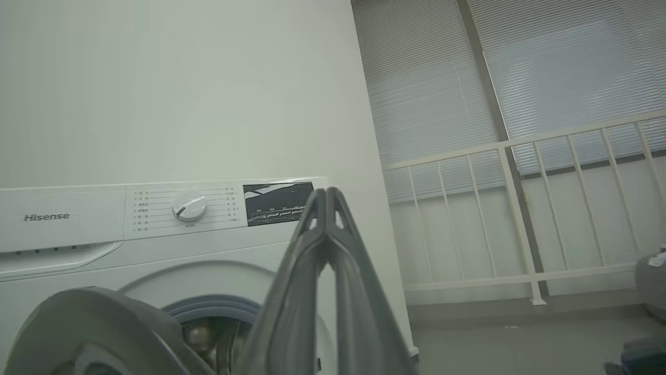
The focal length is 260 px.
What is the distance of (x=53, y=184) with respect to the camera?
37.1 centimetres

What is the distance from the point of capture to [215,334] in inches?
17.50

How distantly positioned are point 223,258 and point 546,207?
1.556 meters

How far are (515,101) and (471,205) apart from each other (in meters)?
0.597

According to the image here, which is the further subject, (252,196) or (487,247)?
(487,247)

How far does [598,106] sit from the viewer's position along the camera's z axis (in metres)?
1.193

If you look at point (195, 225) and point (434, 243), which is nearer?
point (195, 225)

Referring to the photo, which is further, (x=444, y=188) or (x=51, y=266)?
(x=444, y=188)

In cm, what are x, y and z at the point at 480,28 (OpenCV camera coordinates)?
(82.5, -83.9, 139.1)

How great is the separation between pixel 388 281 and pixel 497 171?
0.843m

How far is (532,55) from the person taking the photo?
4.188 feet

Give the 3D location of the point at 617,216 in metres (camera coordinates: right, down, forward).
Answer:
(1.404, 0.182, 1.184)

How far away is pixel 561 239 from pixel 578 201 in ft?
0.693

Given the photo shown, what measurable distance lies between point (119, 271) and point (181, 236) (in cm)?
9.7

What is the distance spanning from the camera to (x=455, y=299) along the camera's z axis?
149.2 centimetres

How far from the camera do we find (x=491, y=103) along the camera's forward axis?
1372 millimetres

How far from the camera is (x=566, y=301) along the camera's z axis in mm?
1277

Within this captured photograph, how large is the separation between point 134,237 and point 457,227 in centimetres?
149.0

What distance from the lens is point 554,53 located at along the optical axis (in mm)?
1239

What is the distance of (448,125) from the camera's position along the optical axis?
147.0 cm

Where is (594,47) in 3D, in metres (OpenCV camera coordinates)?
(1.317, -0.664, 1.201)
